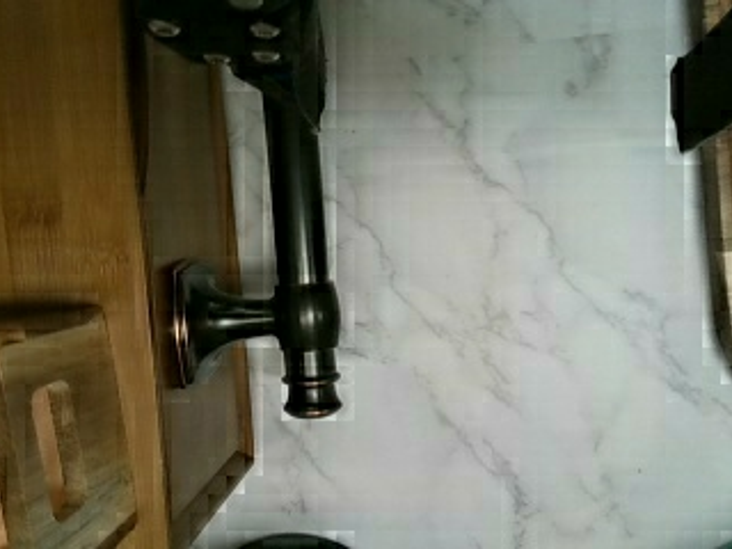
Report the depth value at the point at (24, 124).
Around 24.4 cm.
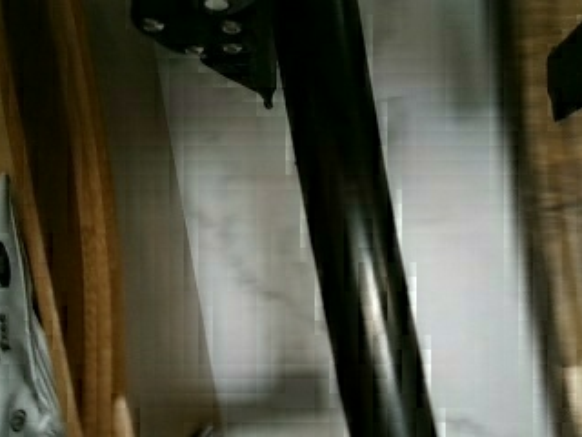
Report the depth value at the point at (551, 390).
Around 21.4 cm.
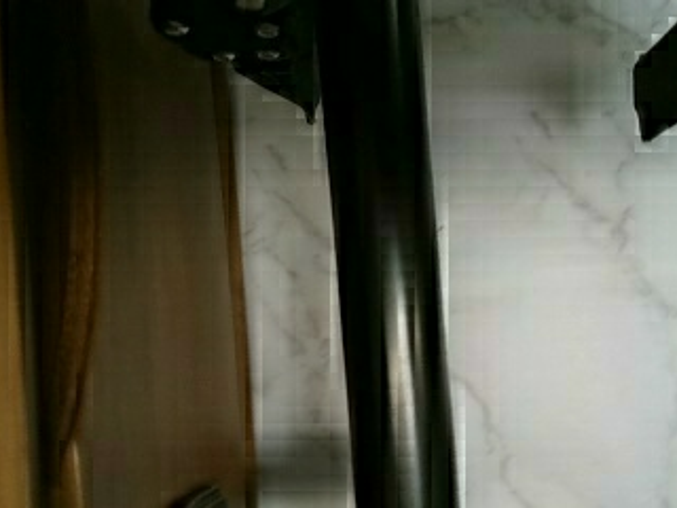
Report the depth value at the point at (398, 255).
Around 12.4 cm.
